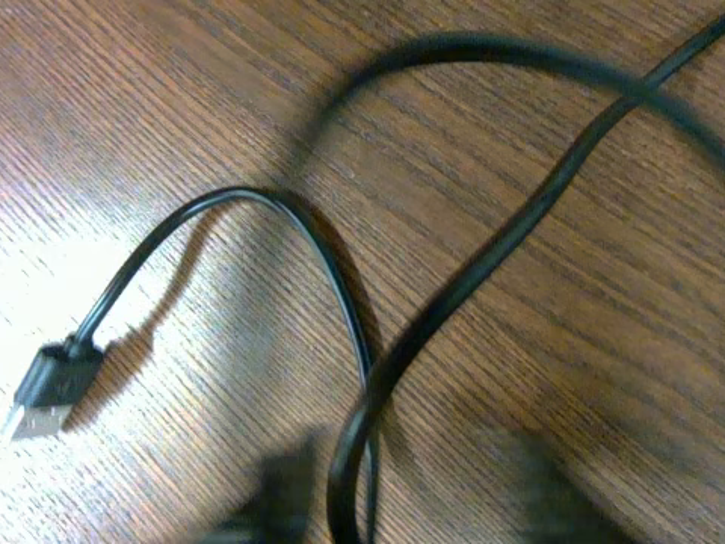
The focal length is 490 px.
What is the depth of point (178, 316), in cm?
12.7
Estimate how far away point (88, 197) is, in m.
0.135
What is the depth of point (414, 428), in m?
0.112
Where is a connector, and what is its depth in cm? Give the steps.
Pixel: (68, 361)
Edges: (24, 377), (74, 404)
Span in the image = √((74 - 24)² + (404 - 377)²) = 57 px
Actual span ≈ 1.4 cm
Depth = focal length · actual span / span in the image = 490 · 1.4 / 57 = 12.0 cm
